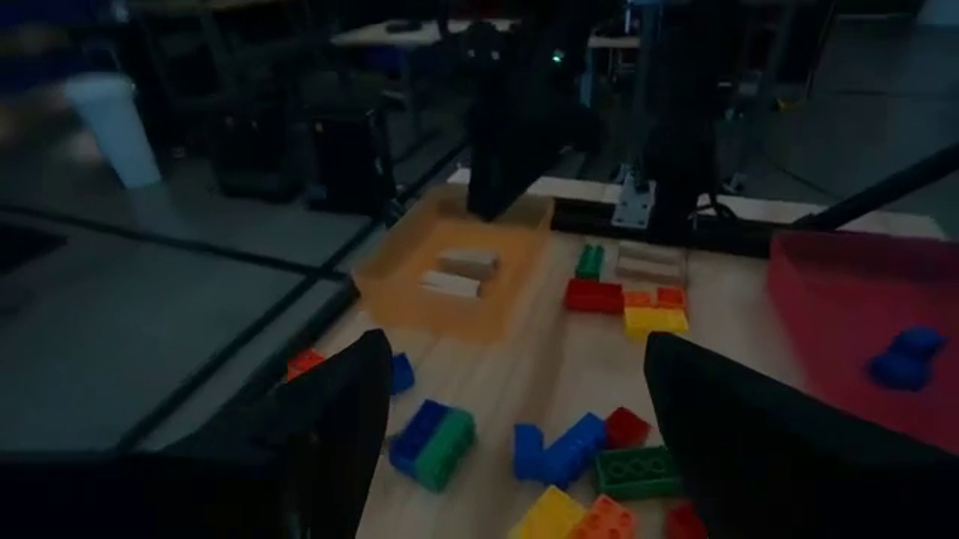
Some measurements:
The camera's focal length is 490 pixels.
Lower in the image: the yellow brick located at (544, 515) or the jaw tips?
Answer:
the yellow brick located at (544, 515)
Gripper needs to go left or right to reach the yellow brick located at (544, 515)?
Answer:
right
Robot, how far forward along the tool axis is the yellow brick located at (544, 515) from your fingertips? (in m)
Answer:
0.178m
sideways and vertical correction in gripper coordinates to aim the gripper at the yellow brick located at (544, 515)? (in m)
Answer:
right 0.035m; down 0.235m
